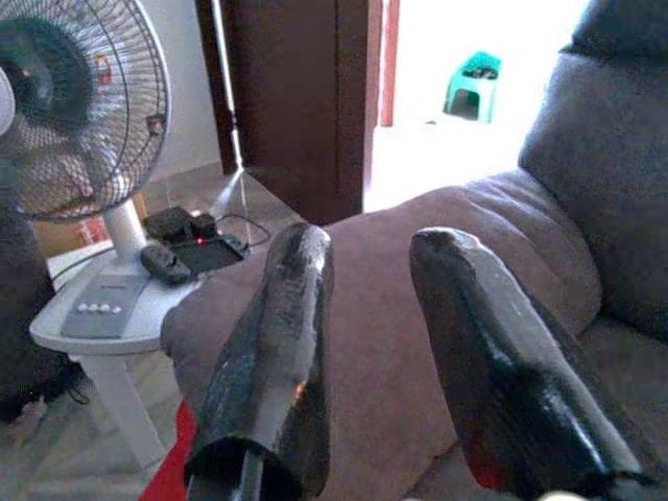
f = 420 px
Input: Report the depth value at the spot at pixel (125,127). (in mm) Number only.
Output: 492
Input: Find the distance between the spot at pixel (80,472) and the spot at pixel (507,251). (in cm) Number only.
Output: 90.3
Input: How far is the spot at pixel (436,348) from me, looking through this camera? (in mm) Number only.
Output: 87
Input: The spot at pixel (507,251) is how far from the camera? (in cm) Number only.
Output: 50.8
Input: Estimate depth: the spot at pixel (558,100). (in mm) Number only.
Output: 611
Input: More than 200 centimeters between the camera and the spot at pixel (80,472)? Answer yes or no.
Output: No
